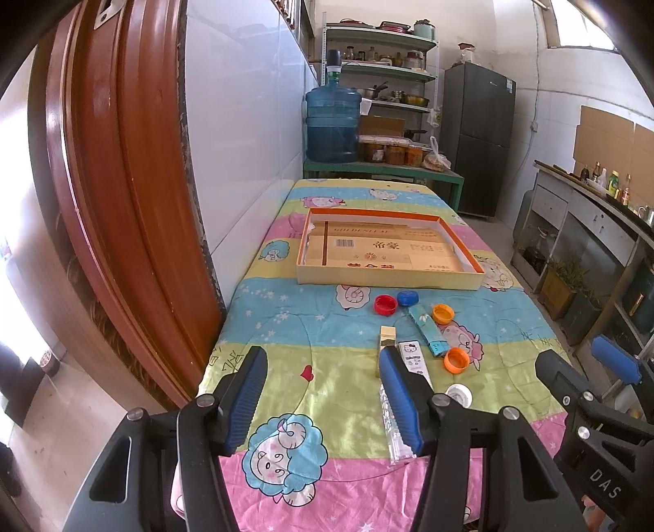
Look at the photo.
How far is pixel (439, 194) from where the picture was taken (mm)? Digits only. 2183
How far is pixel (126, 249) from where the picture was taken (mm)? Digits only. 171
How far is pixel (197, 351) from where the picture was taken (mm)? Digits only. 268
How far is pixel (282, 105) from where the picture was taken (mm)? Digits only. 561
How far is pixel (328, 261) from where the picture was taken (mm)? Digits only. 412
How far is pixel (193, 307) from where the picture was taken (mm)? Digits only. 258
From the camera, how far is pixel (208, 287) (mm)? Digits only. 286
